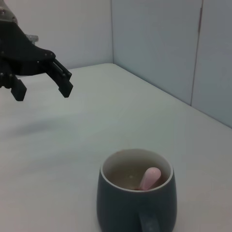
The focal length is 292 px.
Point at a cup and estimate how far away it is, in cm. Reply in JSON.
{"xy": [137, 198], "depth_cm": 28.7}
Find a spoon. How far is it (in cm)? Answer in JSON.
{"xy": [150, 178], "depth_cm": 28.3}
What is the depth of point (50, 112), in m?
0.642
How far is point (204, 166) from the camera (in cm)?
46.1
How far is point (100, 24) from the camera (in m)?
0.901
